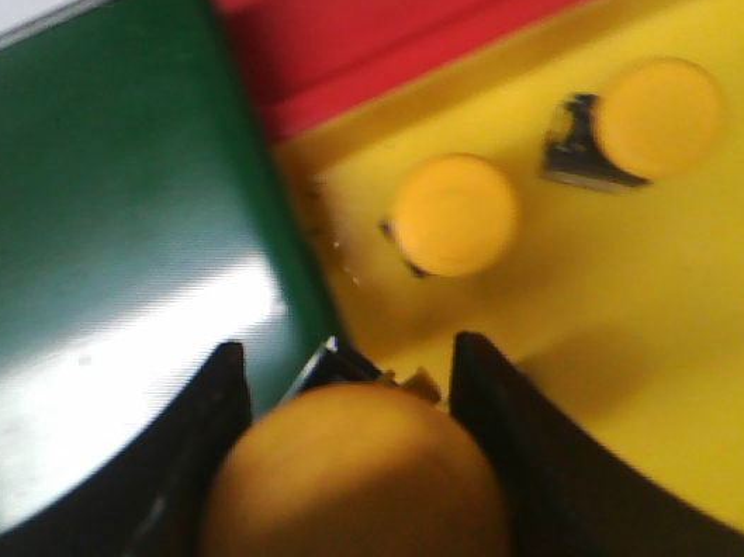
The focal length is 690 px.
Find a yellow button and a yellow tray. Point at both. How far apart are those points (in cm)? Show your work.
Yellow button: at (454, 213), depth: about 20.9 cm
Yellow tray: at (646, 304), depth: about 27.8 cm
Offset in the image plane: about 9.4 cm
Depth offset = 27.8 - 20.9 = 6.9 cm
Straight-line distance = sqrt(offset in the image plane^2 + depth offset^2) = sqrt(9.4^2 + 6.9^2) = 11.7 cm
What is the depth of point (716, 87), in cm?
21.1
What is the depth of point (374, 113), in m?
0.27
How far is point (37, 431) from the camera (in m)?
0.22
